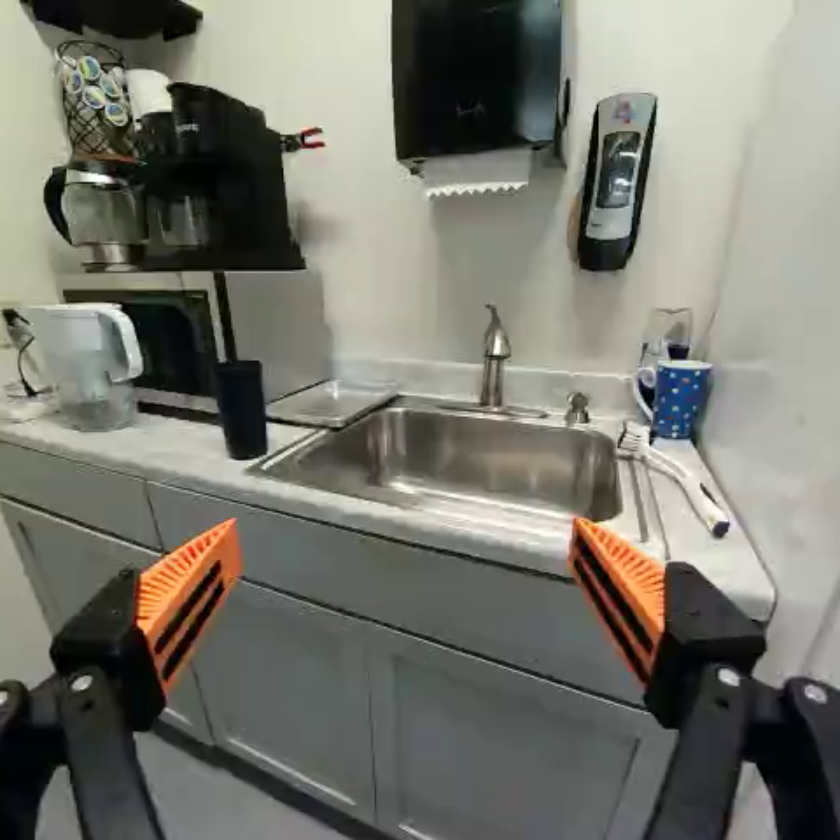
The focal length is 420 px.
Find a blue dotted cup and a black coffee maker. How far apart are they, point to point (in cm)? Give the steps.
Blue dotted cup: at (683, 380), depth ~ 74.6 cm
Black coffee maker: at (212, 156), depth ~ 78.6 cm
Offset across the image ~ 96.7 cm
Depth offset = 78.6 - 74.6 = 4.0 cm
Straight-line distance = sqrt(offset across the image**2 + depth offset**2) = sqrt(96.7**2 + 4.0**2) = 96.8 cm
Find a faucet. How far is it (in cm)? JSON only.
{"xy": [496, 345], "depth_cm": 95.7}
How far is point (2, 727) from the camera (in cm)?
9.3
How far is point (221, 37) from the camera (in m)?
1.03
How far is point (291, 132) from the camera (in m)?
1.04
